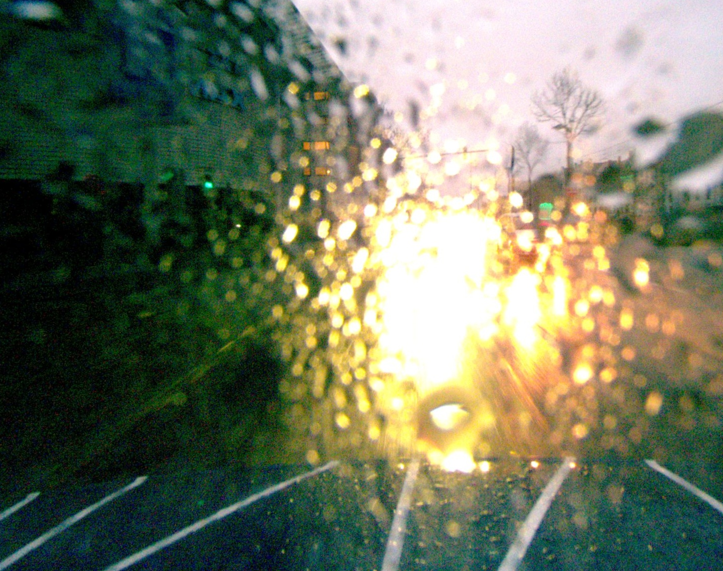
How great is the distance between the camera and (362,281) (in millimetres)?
12539

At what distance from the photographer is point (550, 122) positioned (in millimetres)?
24533

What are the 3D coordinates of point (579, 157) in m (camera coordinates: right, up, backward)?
(11.57, 6.75, -22.44)

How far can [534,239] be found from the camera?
1486 centimetres

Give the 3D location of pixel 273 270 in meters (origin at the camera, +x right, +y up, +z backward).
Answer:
(-2.72, 0.53, -15.11)

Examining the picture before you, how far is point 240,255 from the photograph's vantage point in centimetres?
2080

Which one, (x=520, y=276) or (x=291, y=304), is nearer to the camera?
(x=291, y=304)

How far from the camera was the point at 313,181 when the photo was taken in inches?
2078

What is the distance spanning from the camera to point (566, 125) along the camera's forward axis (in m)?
22.3

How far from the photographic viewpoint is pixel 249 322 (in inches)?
322

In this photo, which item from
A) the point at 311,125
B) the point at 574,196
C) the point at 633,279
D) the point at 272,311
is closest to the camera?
the point at 272,311

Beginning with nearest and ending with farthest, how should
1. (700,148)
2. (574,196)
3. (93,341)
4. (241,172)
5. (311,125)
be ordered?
(93,341) → (574,196) → (241,172) → (311,125) → (700,148)

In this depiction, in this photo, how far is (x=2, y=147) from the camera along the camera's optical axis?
2648 centimetres

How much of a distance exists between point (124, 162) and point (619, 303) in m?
29.1

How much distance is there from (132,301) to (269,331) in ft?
12.2

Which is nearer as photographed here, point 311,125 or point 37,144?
point 37,144

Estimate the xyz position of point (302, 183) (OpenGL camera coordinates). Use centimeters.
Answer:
(-664, 1191, -5308)

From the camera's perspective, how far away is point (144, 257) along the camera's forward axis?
68.1 feet

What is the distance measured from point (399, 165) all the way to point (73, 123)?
734 inches

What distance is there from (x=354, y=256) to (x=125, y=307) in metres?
11.5

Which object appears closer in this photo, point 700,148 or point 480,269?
point 480,269

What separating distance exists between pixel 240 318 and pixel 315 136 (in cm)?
4716

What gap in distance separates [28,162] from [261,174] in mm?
15110
